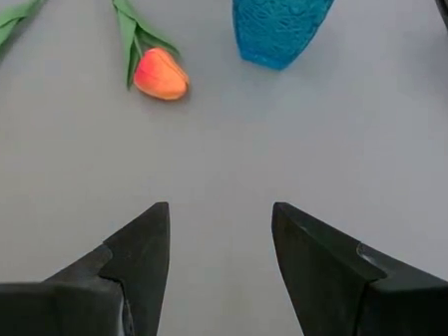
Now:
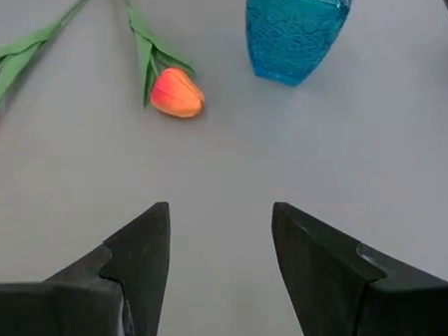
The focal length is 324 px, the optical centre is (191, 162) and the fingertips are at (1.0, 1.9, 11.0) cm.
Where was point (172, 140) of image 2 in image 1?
[156, 124]
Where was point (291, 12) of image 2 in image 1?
out of view
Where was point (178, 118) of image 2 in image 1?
[162, 100]
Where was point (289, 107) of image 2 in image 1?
[276, 91]
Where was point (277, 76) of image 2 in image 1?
[264, 59]
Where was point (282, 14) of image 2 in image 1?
out of view
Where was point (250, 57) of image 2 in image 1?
[237, 39]
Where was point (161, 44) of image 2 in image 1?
[145, 23]
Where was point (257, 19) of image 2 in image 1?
out of view
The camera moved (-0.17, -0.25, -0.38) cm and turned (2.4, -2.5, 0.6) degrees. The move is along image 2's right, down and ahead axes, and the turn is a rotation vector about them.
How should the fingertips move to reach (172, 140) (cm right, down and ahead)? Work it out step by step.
Same point in image 1: (156, 124)
Lens distortion: small
Corrected for the turn = (156, 124) rotated by (-2.4, 2.5, -0.6) degrees = (170, 138)
Disparity in x = 170 − 172 = -2 px, too small to triangulate
Estimated depth ≈ 26.6 cm
Right of the camera = (x − centre x) × depth / focal length = (172 − 191) × 26.6 / 324 = -1.6 cm
Down from the camera = (y − centre y) × depth / focal length = (140 − 162) × 26.6 / 324 = -1.8 cm
From the fingertips = (right, down, depth) − fingertips = (-1.6, -1.8, 26.6) − (1.0, 1.9, 11.0) = (-2.6, -3.7, 15.6) cm
Between the fingers? no
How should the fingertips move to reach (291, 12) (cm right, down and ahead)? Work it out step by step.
Same point in image 1: out of view, so can't triangulate
Estimated depth ≈ 21.5 cm
Right of the camera ≈ 6.7 cm
Down from the camera ≈ -10.1 cm
From the fingertips = (right, down, depth) − fingertips = (6.7, -10.1, 21.5) − (1.0, 1.9, 11.0) = (5.7, -12.0, 10.5) cm
Between the fingers? no
